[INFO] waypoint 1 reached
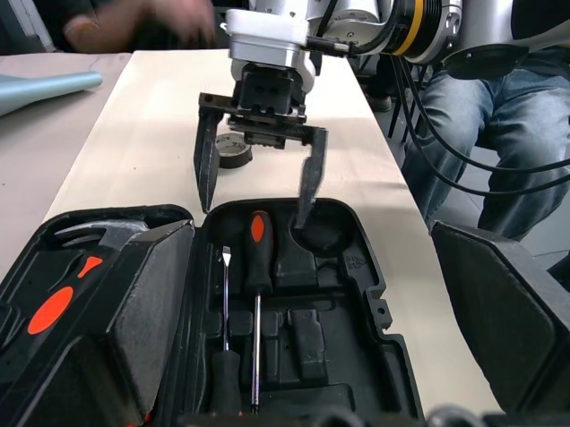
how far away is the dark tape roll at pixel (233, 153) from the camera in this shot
Around 412 mm
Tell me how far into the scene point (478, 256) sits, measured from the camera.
Around 79 mm
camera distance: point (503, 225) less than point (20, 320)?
No
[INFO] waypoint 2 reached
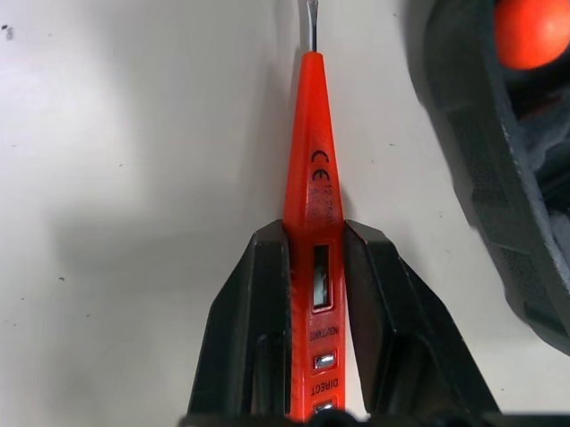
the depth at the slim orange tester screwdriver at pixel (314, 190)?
Around 92 mm
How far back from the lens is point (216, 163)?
Around 104 mm
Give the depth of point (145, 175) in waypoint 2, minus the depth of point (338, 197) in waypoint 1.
-271 mm
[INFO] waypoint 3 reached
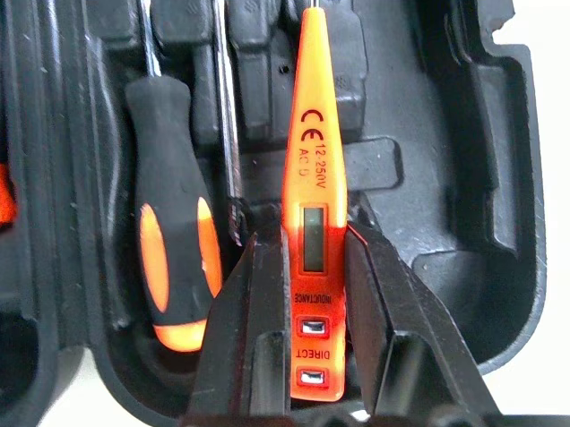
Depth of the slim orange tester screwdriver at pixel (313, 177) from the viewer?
Around 94 mm
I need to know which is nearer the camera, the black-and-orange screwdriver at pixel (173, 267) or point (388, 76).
The black-and-orange screwdriver at pixel (173, 267)
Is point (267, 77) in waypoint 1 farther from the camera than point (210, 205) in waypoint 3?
Yes
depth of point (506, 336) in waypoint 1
Around 69 mm
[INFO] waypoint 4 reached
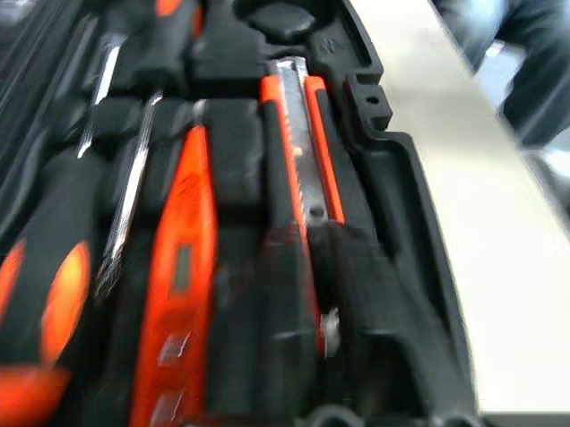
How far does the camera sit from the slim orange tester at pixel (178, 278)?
Around 96 mm
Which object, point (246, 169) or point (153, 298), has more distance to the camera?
Point (246, 169)
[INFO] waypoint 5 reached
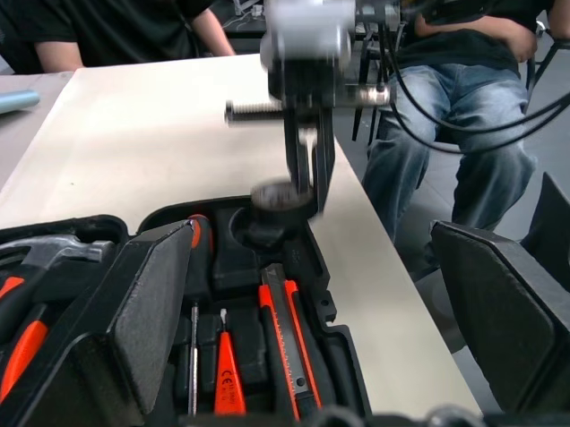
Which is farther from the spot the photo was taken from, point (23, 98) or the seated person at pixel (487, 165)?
The seated person at pixel (487, 165)
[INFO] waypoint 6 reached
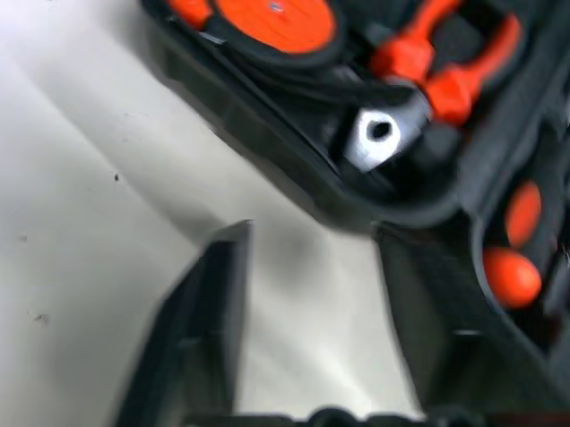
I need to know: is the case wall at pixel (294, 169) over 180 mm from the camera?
No
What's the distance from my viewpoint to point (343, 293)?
Around 124 mm
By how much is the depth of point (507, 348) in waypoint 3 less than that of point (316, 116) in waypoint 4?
29 mm
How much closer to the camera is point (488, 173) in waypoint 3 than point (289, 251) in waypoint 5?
165 mm
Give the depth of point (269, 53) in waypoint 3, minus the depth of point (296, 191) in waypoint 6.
-22 mm
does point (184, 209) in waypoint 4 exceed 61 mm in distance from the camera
Yes
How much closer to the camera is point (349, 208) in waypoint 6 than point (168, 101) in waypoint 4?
21 mm
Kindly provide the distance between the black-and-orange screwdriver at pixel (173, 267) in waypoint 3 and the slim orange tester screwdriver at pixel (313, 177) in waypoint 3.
Around 47 mm
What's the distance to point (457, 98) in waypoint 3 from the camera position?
Around 121 mm
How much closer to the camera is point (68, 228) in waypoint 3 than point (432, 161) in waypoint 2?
22 mm
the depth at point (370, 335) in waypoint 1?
Around 246 mm
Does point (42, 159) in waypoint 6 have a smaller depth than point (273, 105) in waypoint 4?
Yes
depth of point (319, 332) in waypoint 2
Around 98 mm
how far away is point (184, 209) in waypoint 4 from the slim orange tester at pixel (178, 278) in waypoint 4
Around 23 mm
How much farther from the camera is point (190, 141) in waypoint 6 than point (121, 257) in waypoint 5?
56 mm
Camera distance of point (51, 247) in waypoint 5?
Around 283 mm
